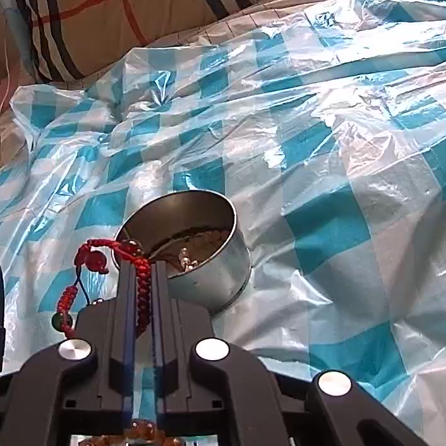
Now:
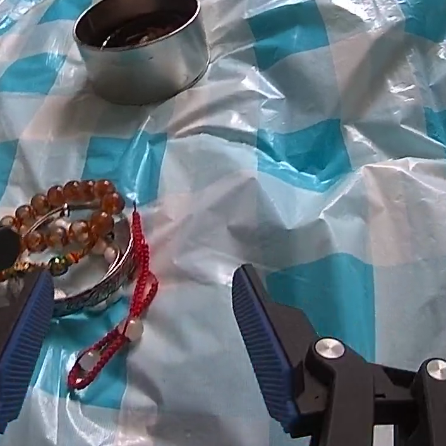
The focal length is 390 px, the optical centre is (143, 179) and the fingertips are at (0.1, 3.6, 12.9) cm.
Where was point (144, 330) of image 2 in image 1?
out of view
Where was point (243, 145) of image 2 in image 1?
[296, 364]
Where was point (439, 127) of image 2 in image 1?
out of view
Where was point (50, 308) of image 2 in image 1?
out of view
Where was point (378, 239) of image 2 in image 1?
[433, 444]
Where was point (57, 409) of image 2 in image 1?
out of view
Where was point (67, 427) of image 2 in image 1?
out of view
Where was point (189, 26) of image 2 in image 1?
[229, 241]
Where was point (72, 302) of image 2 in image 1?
out of view
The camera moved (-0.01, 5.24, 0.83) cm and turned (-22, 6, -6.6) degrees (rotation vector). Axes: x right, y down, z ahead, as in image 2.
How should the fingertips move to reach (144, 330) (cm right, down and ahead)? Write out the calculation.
In image 1: out of view, so can't triangulate
Estimated depth ≈ 14.9 cm
Right of the camera ≈ 0.0 cm
Down from the camera ≈ 6.1 cm
From the fingertips = (right, down, depth) - fingertips = (0.0, 6.1, 14.9) - (0.1, 3.6, 12.9) = (-0.1, 2.5, 2.0) cm
Between the fingers? no
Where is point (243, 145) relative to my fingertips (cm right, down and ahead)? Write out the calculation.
In image 1: (296, 364)
Lens distortion: too large to triangulate
Estimated depth ≈ 21.7 cm
Right of the camera ≈ 5.7 cm
Down from the camera ≈ -2.0 cm
From the fingertips = (right, down, depth) - fingertips = (5.7, -2.0, 21.7) - (0.1, 3.6, 12.9) = (5.6, -5.6, 8.8) cm
Between the fingers? no
